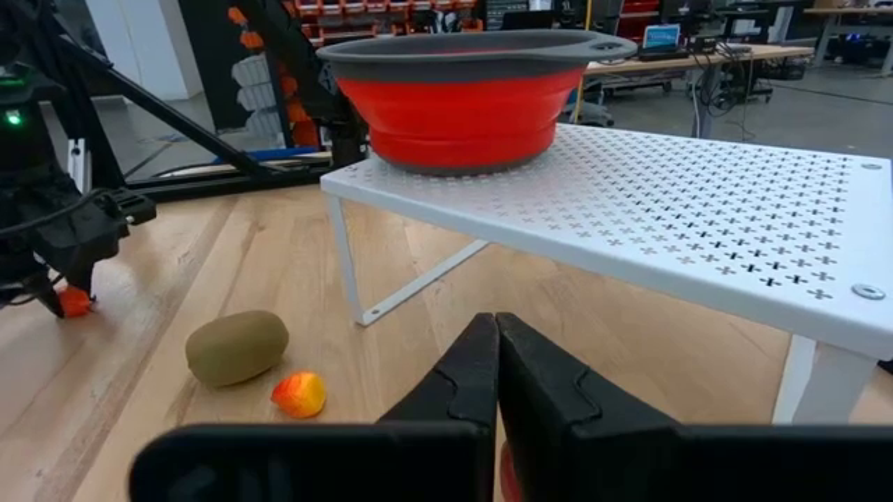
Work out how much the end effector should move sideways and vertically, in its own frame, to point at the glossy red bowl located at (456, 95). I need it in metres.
Left 0.006 metres, up 0.050 metres.
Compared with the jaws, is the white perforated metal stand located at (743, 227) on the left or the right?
Right.
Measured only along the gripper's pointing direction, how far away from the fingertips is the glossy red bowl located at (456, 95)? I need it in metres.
Roughly 0.166 metres.
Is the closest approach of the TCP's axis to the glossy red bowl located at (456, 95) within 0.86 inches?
Nope.
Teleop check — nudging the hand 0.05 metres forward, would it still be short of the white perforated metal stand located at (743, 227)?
Yep.
